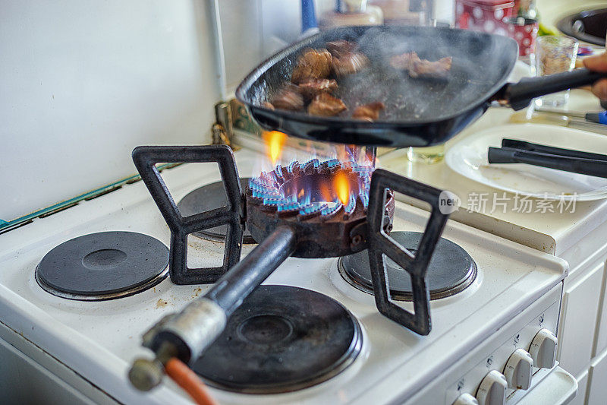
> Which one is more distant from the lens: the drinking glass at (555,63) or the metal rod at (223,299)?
drinking glass
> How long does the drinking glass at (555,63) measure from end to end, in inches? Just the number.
4.2
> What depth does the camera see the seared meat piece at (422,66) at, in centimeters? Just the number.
99.5
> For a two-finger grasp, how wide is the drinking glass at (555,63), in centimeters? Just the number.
5.8
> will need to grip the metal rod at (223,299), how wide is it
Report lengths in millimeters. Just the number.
26
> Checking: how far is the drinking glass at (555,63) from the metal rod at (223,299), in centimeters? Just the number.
80.4
